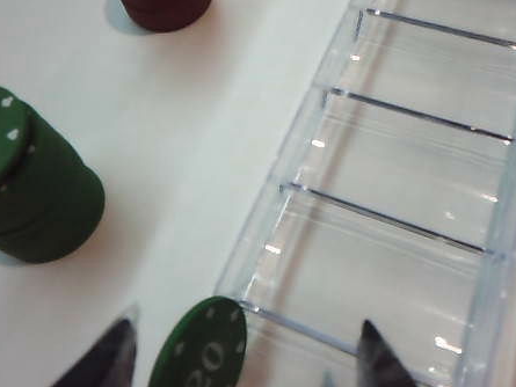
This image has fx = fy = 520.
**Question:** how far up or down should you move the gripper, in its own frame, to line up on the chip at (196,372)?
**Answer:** 1.6 inches down

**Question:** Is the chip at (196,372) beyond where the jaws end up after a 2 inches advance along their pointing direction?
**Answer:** no

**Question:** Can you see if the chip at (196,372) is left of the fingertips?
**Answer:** yes

